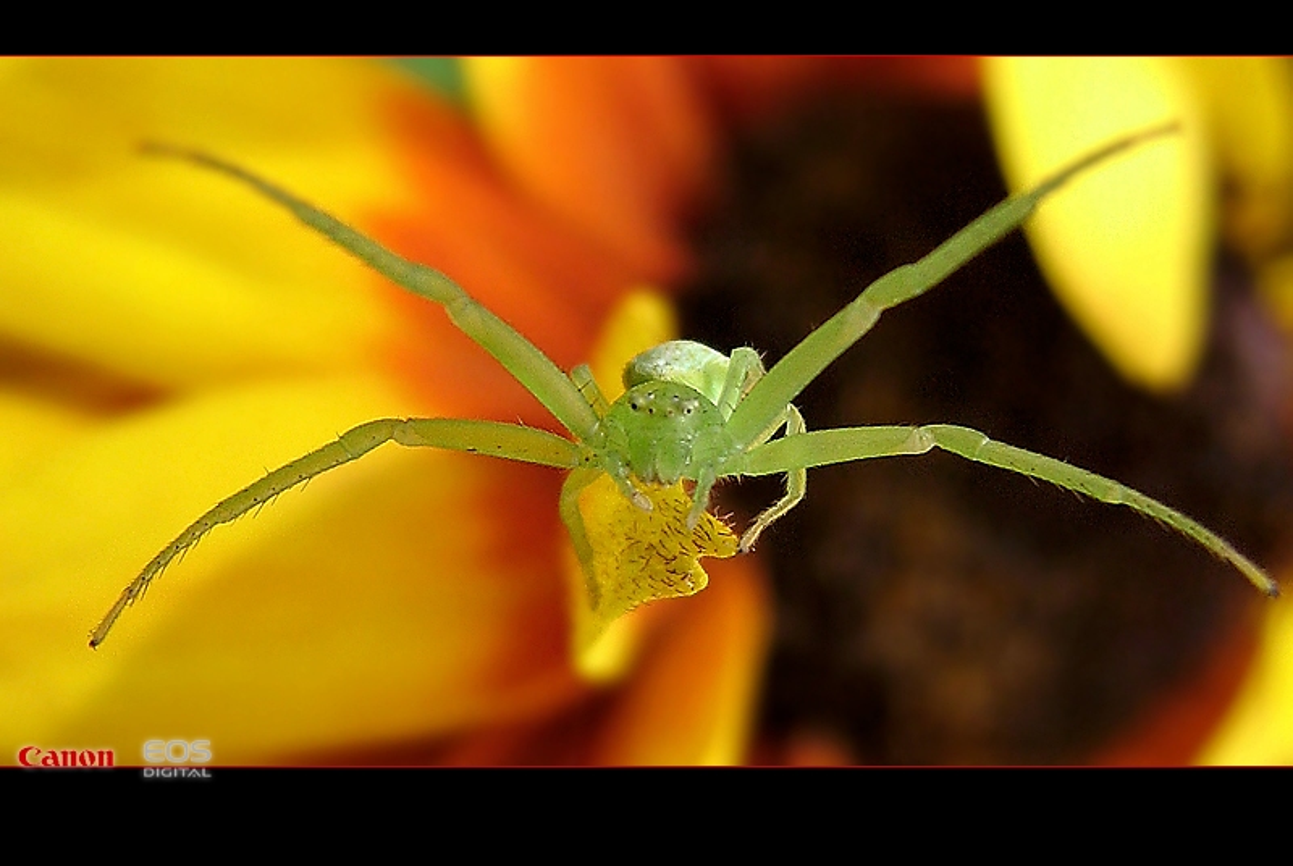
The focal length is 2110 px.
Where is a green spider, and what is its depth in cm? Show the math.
Position in the image: (681, 399)
Edges: (123, 593), (1230, 545)
Apparent size = sqrt((1230 - 123)^2 + (593 - 545)^2) = 1108 px
Physical size ≈ 1.8 cm
Depth = focal length * physical size / apparent size = 2110 * 1.8 / 1108 = 3.4 cm
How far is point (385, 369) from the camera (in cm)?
3.9
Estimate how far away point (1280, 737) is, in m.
0.038
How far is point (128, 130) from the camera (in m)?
0.039
